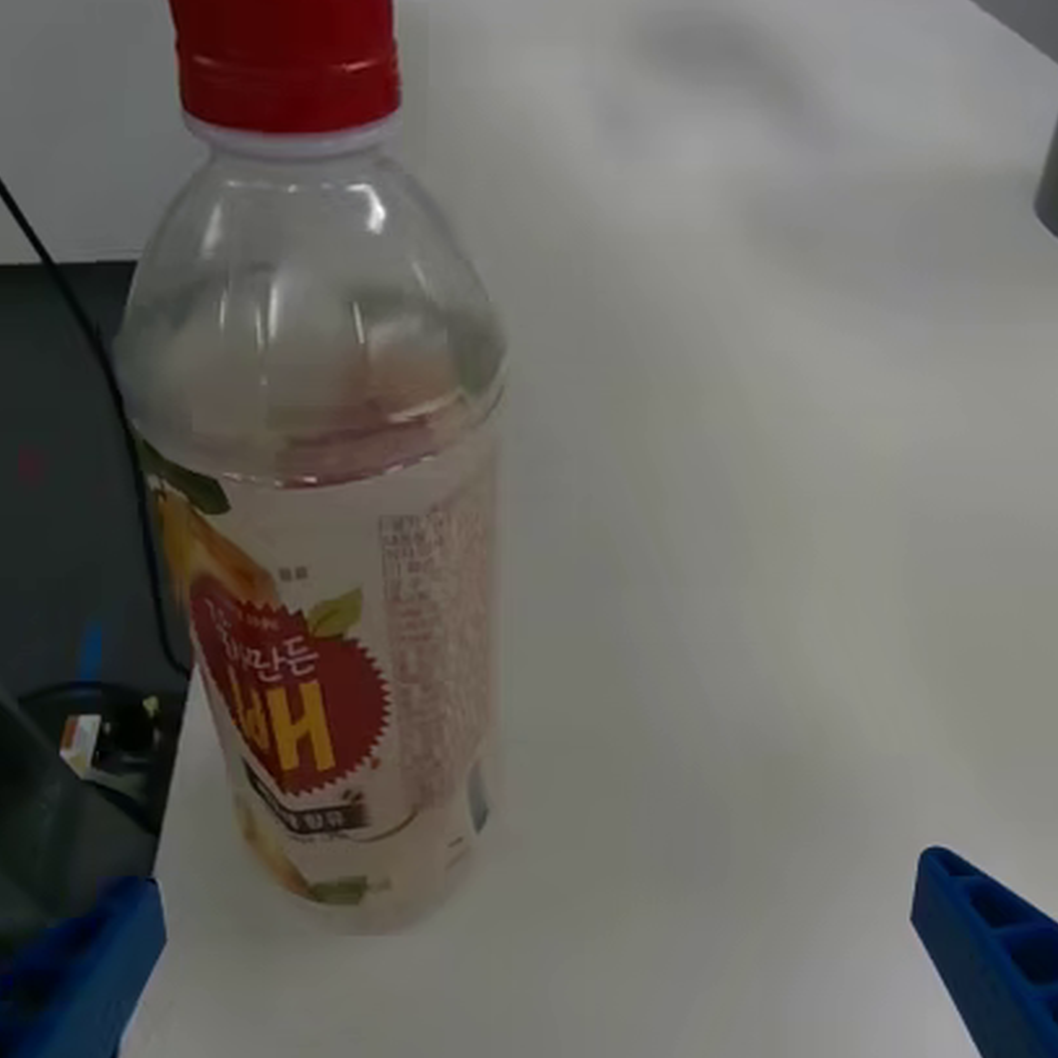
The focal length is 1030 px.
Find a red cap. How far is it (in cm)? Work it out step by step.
Position in the image: (261, 22)
Opposite edges: (177, 31), (392, 10)
Size in pixels = √((392 − 177)² + (31 − 10)²) = 216 px
True size ≈ 2.9 cm
Distance from the camera = focal length × true size / size in pixels = 1030 × 2.9 / 216 = 13.8 cm
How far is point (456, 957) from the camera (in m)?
0.248
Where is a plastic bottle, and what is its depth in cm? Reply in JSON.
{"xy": [313, 391], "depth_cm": 15.3}
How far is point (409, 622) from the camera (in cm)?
18.7
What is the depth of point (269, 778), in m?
0.216
